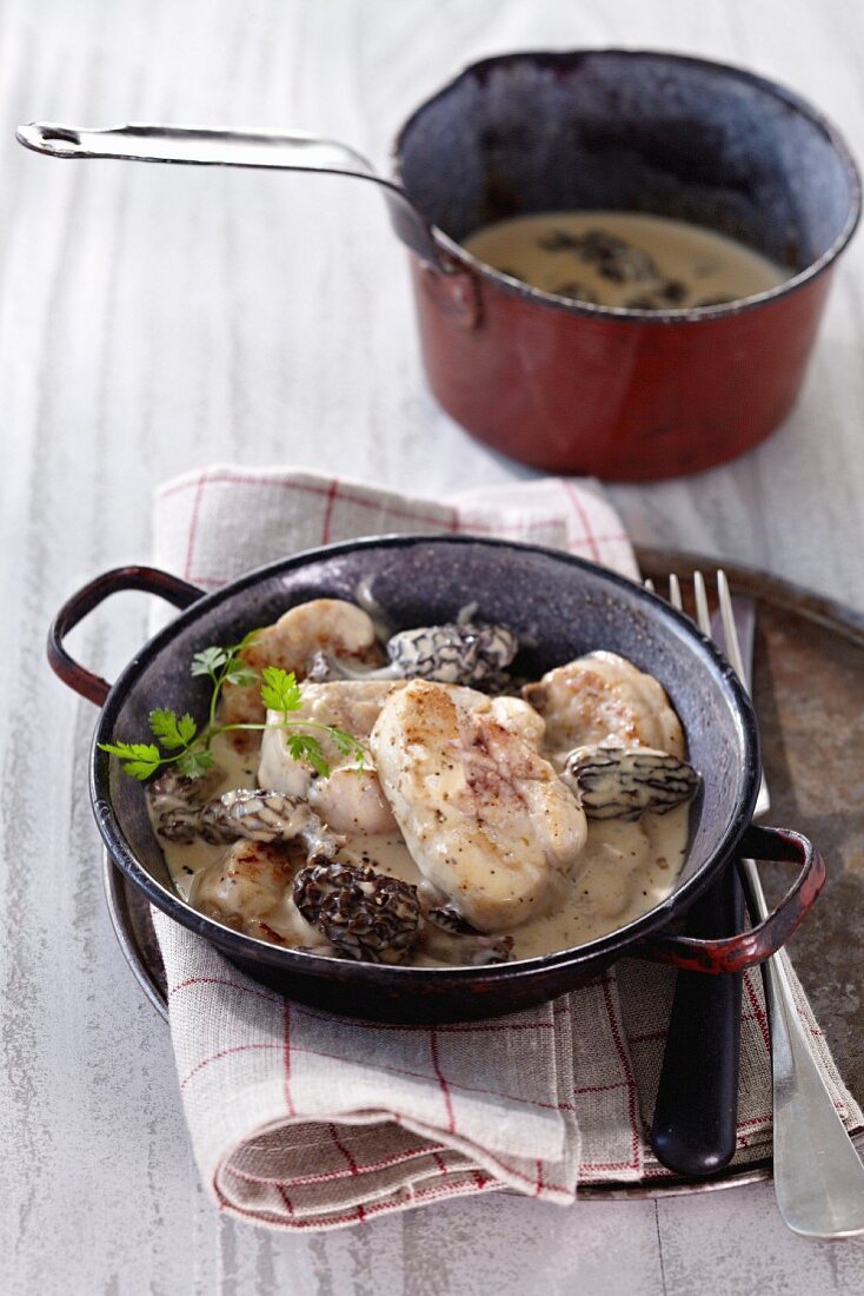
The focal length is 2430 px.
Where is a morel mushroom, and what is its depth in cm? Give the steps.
Pixel: (437, 655)
Edges: (312, 670), (517, 645)
Size in pixels = √((517 − 312)² + (670 − 645)²) = 207 px
True size ≈ 5.2 cm
Distance from the camera = focal length × true size / size in pixels = 2430 × 5.2 / 207 = 61.0 cm
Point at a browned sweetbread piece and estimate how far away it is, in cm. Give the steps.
Pixel: (476, 804)
Edges: (400, 689), (543, 907)
Size in pixels = √((543 − 400)² + (907 − 689)²) = 261 px
True size ≈ 6.0 cm
Distance from the camera = focal length × true size / size in pixels = 2430 × 6.0 / 261 = 55.9 cm
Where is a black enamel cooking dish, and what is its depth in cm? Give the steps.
Pixel: (546, 635)
Edges: (54, 666), (816, 853)
Size in pixels = √((816 − 54)² + (853 − 666)²) = 785 px
True size ≈ 19.2 cm
Distance from the camera = focal length × true size / size in pixels = 2430 × 19.2 / 785 = 59.4 cm
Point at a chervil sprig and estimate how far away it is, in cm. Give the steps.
Pixel: (197, 741)
Edges: (99, 744), (350, 734)
Size in pixels = √((350 − 99)² + (744 − 734)²) = 251 px
True size ≈ 6.0 cm
Distance from the camera = focal length × true size / size in pixels = 2430 × 6.0 / 251 = 58.1 cm
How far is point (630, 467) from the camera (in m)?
0.758
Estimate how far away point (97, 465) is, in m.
0.784
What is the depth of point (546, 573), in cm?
62.9
